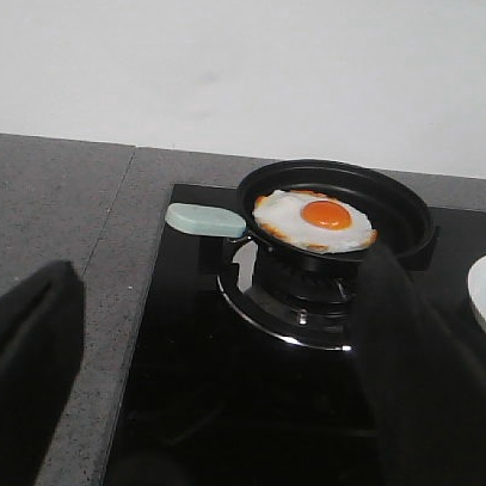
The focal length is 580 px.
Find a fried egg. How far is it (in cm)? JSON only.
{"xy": [313, 222], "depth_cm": 49.3}
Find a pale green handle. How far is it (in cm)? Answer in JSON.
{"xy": [197, 220], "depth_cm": 40.4}
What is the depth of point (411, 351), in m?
0.09
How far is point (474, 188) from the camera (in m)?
0.76
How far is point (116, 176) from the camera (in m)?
0.70
